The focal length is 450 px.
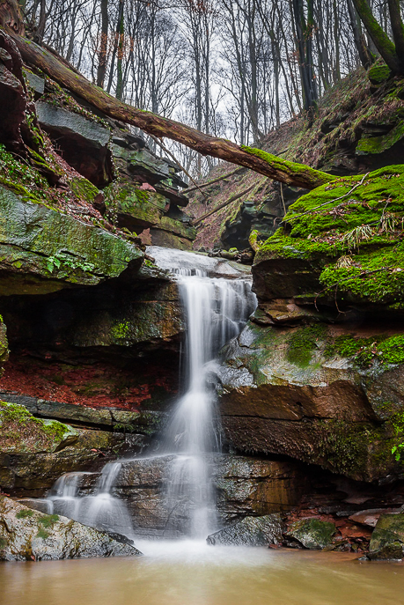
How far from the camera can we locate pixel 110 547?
491 centimetres

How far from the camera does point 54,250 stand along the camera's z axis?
681 cm

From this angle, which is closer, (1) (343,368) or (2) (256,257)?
(1) (343,368)

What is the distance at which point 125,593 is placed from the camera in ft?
11.3

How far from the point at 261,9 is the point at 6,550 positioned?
79.9ft

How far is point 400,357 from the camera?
5.72 meters

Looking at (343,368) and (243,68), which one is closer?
(343,368)

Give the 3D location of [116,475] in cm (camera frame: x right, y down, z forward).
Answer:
(-123, 251, 611)

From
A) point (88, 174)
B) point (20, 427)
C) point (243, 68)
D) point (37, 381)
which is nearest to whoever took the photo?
point (20, 427)

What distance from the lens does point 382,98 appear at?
12736 millimetres

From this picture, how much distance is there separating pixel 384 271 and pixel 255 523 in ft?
12.3

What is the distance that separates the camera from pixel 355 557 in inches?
191

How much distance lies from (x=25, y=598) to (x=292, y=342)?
4.80m

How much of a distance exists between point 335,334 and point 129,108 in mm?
7027

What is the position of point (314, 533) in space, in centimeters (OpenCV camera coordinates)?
(141, 290, 542)

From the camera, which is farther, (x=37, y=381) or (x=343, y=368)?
(x=37, y=381)

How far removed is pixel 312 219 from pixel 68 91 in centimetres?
739

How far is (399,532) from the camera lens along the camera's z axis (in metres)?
4.99

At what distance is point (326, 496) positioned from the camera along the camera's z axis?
6321 mm

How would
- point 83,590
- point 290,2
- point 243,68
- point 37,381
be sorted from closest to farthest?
point 83,590 → point 37,381 → point 290,2 → point 243,68

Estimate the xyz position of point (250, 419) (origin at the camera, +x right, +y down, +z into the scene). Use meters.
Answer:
(0.72, 1.77, 6.58)

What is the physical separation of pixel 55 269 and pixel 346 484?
17.4 feet

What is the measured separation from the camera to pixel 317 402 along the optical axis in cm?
598
